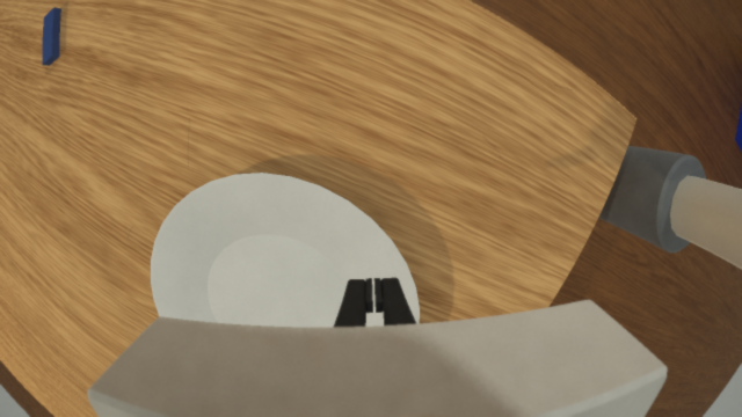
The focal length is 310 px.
> The plate at <269, 254>, left or right of the fingertips, and how much? Answer in a sentence.
Centering the tool tip on the plate at <269, 254> calls for a sideways translation of 6.9 cm left.
> The block at <56, 46>, left or right of the fingertips, and how much? Answer in a sentence.
Centering the tool tip on the block at <56, 46> calls for a sideways translation of 29.5 cm left.
> Point <81, 123>, left or right of the fingertips, and how much? Answer in a sentence.
Centering the tool tip on point <81, 123> calls for a sideways translation of 25.0 cm left.
> Point <194, 65>, left or right of the fingertips, and how much? Answer in a sentence.
Centering the tool tip on point <194, 65> calls for a sideways translation of 12.1 cm left.
> Point <208, 242>, left or right of the fingertips, and how much? Answer in a sentence.
Centering the tool tip on point <208, 242> calls for a sideways translation of 11.3 cm left.
